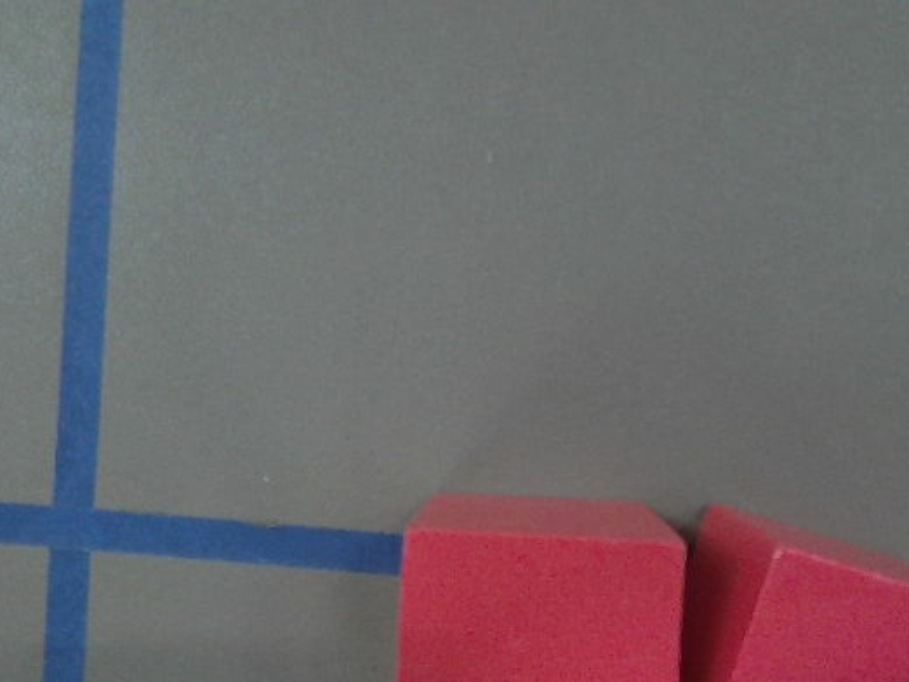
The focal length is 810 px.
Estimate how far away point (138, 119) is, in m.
0.190
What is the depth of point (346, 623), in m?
0.194
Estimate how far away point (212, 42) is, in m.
0.190
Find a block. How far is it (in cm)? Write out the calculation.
Pixel: (539, 618)
Edges: (400, 651), (678, 662)
Size in the image = √((678 - 400)² + (662 - 651)²) = 278 px
Actual size ≈ 4.9 cm
Distance = focal length × actual size / size in the image = 810 × 4.9 / 278 = 14.3 cm
